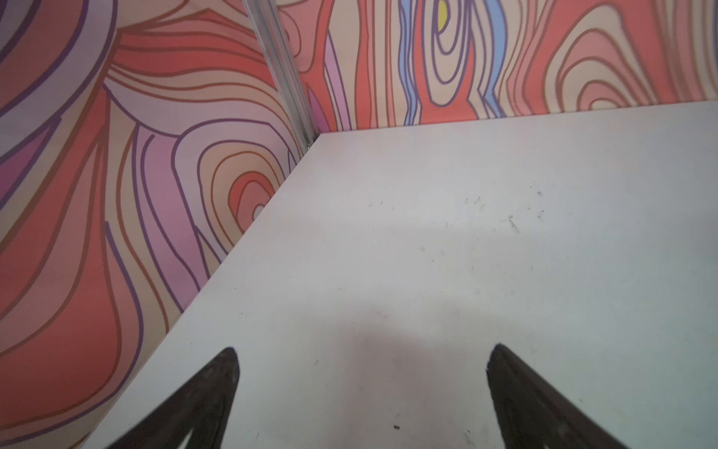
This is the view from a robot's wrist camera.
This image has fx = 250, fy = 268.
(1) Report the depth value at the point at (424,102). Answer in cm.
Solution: 43.0
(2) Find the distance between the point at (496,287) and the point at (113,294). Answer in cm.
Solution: 36.5
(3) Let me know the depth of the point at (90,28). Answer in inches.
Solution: 9.2
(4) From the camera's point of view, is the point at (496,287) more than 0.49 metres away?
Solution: No
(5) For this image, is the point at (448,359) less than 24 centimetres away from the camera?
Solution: Yes
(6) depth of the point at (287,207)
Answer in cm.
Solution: 34.4
